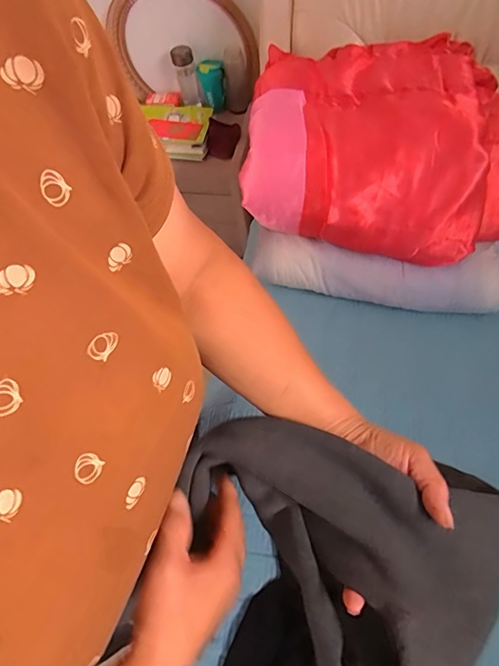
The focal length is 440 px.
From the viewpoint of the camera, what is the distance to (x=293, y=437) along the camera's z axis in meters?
0.40

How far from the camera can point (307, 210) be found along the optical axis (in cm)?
85.1

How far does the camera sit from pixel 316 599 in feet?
1.21

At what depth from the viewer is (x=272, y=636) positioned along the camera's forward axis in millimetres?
702

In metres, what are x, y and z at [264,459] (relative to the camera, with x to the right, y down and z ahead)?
(0.015, 0.108, 0.390)

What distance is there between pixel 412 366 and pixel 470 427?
249 mm

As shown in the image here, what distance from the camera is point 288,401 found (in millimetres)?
399

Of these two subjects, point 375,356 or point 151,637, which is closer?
point 151,637

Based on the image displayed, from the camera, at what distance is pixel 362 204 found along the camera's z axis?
2.647 ft

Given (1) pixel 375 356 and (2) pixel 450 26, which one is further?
(1) pixel 375 356

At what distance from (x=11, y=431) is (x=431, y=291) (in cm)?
82.6

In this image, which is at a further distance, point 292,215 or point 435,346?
point 435,346

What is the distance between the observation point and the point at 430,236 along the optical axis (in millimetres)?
800

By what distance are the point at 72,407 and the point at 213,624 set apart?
8.45 inches

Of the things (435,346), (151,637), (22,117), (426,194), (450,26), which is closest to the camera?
(22,117)

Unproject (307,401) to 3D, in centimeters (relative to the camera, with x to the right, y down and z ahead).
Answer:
(5.4, 6.1, 40.3)

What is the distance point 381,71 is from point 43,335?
996 millimetres

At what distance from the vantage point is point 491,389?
1.31m

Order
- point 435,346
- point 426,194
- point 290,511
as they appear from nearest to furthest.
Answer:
point 290,511 → point 426,194 → point 435,346

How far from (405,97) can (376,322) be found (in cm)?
73.5

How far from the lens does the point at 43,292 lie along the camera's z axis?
20.5cm

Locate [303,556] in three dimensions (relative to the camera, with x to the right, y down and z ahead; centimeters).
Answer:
(4.7, 18.5, 38.1)

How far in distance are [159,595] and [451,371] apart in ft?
4.09
